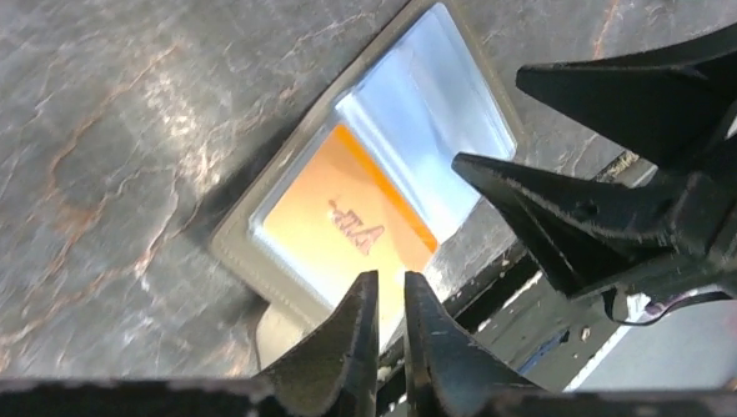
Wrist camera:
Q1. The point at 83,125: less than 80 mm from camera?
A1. No.

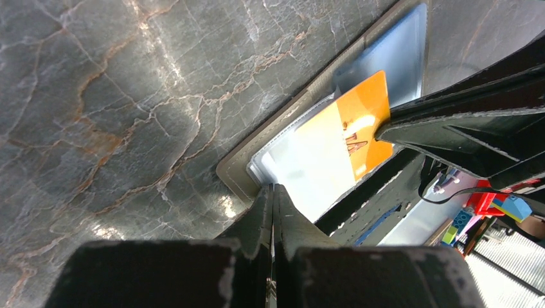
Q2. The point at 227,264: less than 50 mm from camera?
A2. Yes.

